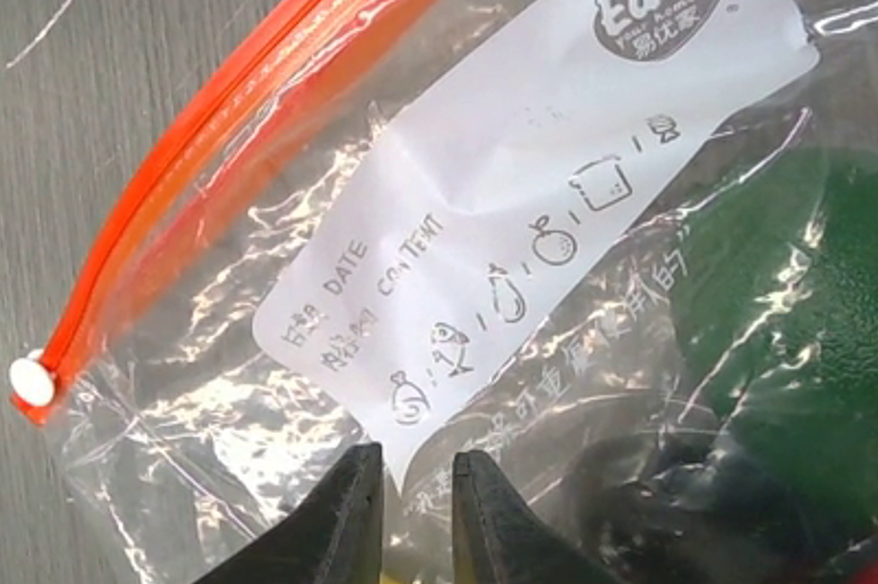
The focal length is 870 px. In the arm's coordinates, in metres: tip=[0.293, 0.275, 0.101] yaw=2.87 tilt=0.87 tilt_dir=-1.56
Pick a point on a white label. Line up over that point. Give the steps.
White label: at (499, 187)
Where the gripper would land: (476, 436)
Offset right in the picture ≈ 0.007 m
Offset up in the picture ≈ 0.052 m
Picture right, in the arm's axes = (cos(yaw), sin(yaw)) = (cos(2.87), sin(2.87)) = (-0.963, 0.268)
Picture up, in the arm's axes = (-sin(yaw), cos(yaw)) = (-0.268, -0.963)
Move = offset right × picture right + offset up × picture up = 0.007 × (-0.963, 0.268) + 0.052 × (-0.268, -0.963) = (-0.021, -0.048) m
Goal = tip + move = (0.293, 0.275) + (-0.021, -0.048) = (0.272, 0.227) m
Distance to move = √((-0.021)² + (-0.048)²) = 0.052 m
Lined up before the move (within 0.02 m)? 0.052 ≥ 0.02, so no
